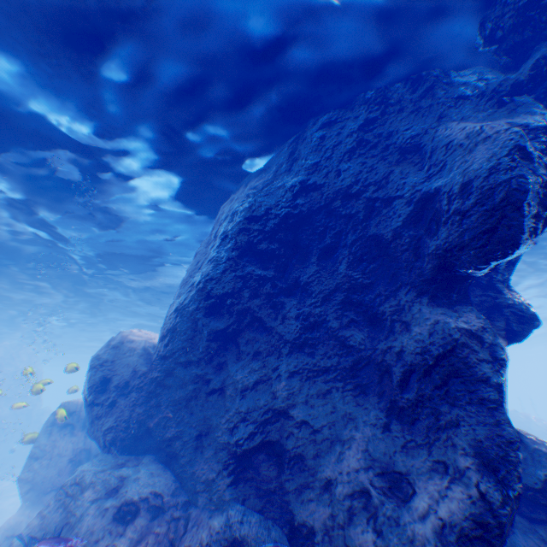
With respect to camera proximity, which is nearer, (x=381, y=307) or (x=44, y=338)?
(x=381, y=307)

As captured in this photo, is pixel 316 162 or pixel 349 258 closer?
pixel 349 258

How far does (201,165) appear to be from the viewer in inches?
329

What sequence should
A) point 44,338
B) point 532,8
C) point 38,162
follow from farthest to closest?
1. point 44,338
2. point 38,162
3. point 532,8

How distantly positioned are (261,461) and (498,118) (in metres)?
8.18

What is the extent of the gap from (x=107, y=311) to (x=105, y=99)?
761 inches

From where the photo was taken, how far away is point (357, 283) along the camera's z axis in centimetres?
623

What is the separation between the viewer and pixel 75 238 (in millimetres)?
11828

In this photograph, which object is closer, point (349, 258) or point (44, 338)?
point (349, 258)

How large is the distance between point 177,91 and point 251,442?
7.90 metres

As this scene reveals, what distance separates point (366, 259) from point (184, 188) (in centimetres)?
649

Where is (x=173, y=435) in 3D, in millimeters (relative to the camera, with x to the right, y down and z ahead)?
(-2638, 4254, 7184)

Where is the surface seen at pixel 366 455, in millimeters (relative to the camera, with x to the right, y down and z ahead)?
(1600, 3148, 4719)

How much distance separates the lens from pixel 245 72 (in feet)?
19.7

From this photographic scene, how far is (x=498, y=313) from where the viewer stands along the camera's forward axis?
19.8 ft

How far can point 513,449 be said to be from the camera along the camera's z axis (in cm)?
377

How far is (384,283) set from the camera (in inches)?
235

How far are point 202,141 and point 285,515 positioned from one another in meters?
8.79

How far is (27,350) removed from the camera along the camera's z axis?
104 ft

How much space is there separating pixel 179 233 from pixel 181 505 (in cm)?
918

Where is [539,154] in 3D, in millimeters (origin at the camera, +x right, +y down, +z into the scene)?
(4502, -2016, 4625)

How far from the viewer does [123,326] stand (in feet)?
87.4

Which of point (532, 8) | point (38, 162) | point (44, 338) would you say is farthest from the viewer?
point (44, 338)
